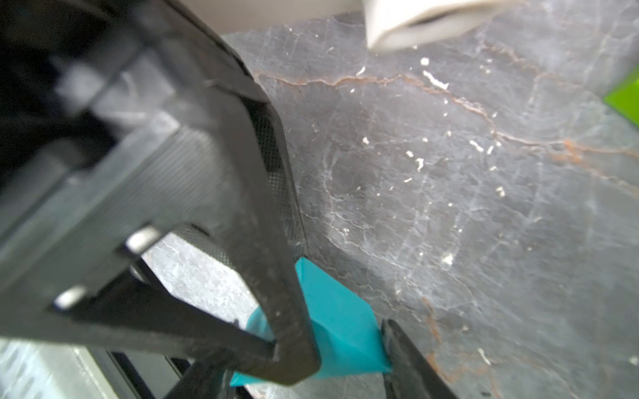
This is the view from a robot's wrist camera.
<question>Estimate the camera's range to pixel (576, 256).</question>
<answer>The depth of pixel (576, 256) is 0.098 m.</answer>
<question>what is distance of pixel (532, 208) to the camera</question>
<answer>From the viewpoint of this photo, pixel (532, 208) is 0.102 m away.</answer>
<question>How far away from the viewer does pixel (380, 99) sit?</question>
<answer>From where the picture was taken, pixel (380, 99) is about 0.118 m away.</answer>
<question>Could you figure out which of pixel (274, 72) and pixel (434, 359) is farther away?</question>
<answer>Of pixel (274, 72) and pixel (434, 359), the one farther from the camera is pixel (274, 72).</answer>
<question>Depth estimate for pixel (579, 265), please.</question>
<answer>In this image, the depth of pixel (579, 265) is roughly 0.097 m.</answer>
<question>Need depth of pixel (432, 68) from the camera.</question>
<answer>Looking through the camera, pixel (432, 68) is about 0.115 m away.</answer>
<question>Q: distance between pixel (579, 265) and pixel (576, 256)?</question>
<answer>Straight-line distance, pixel (579, 265) to pixel (576, 256): 0.004 m.</answer>
